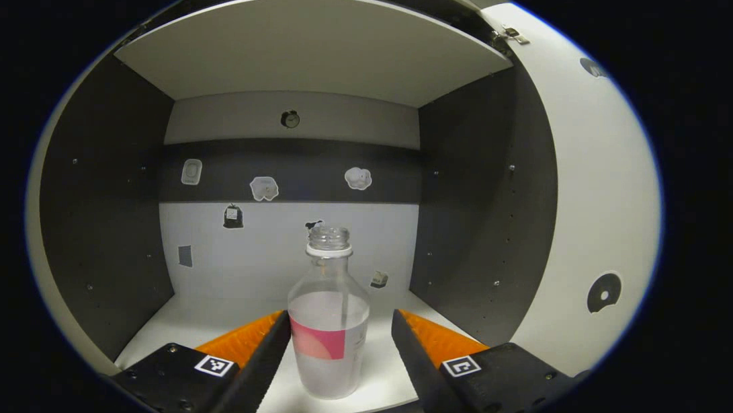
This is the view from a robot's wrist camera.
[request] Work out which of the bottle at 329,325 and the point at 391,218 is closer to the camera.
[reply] The bottle at 329,325, I think.
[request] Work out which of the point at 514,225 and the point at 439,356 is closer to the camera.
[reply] The point at 439,356, I think.
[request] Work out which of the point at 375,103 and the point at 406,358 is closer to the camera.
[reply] The point at 406,358, I think.
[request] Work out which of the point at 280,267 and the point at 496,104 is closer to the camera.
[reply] The point at 496,104, I think.
